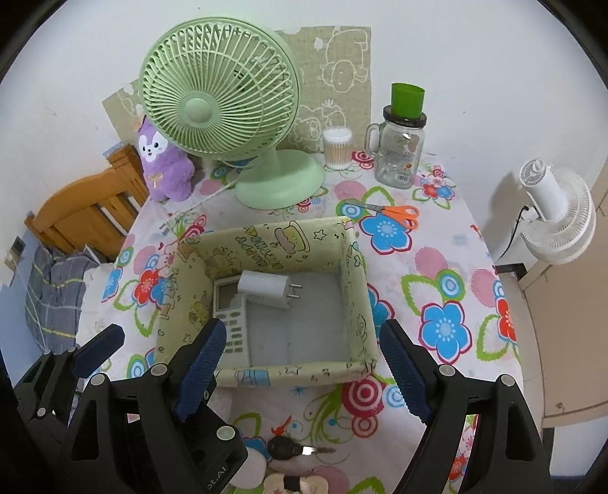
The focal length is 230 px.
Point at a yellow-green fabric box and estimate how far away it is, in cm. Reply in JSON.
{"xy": [288, 374], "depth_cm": 15.9}
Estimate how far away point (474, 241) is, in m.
0.310
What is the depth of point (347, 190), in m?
0.400
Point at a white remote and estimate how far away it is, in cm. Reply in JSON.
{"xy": [231, 323], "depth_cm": 26.0}
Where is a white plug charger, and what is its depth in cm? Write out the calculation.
Position in the image: (265, 288)
Edges: (237, 286), (290, 293)
Apparent size = sqrt((290 - 237)^2 + (293 - 286)^2) = 53 px
Physical size ≈ 6.1 cm
Distance from the camera = focal length * physical size / apparent size = 230 * 6.1 / 53 = 26.5 cm
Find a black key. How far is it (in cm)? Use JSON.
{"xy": [288, 448], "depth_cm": 19.6}
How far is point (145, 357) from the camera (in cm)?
27.1
